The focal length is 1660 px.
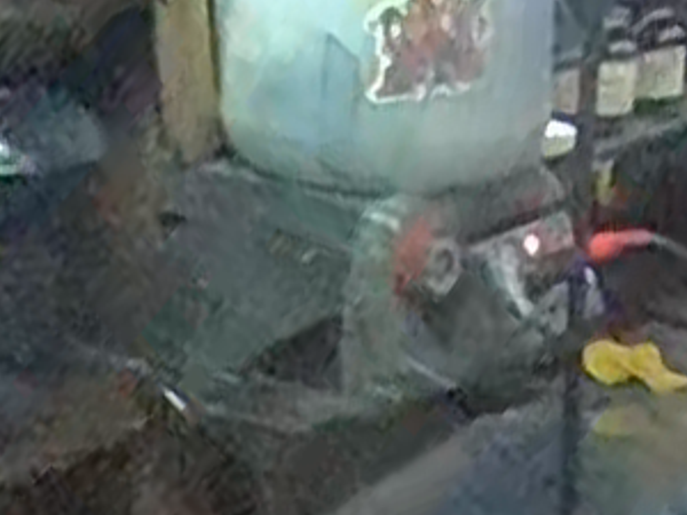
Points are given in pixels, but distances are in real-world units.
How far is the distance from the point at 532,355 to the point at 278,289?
113 millimetres

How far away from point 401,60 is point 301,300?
4.50 inches

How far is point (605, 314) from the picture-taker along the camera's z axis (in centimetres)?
73.7

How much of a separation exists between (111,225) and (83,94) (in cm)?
6.1

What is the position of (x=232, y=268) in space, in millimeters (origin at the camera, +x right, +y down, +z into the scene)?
(-48, 5, 722)

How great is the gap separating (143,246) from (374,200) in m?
0.111

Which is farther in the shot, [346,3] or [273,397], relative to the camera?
[273,397]

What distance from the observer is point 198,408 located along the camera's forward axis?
745 millimetres

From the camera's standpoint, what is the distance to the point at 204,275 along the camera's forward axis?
72.9cm

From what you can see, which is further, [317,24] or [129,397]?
[129,397]

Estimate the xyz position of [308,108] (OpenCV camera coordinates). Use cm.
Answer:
(-1.4, -6.1, 68.3)

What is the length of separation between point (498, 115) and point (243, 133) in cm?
10.8

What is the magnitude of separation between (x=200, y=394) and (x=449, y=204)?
0.149 metres

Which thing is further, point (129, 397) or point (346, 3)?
point (129, 397)

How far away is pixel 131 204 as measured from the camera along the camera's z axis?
28.25 inches

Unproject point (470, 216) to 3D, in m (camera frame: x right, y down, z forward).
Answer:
(0.053, -0.017, 0.691)

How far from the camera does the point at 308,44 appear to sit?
2.205 feet

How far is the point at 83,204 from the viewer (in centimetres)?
70.6

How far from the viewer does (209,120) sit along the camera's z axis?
2.358ft

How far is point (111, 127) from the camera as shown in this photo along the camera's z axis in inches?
27.63

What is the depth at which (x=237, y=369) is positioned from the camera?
0.733 m
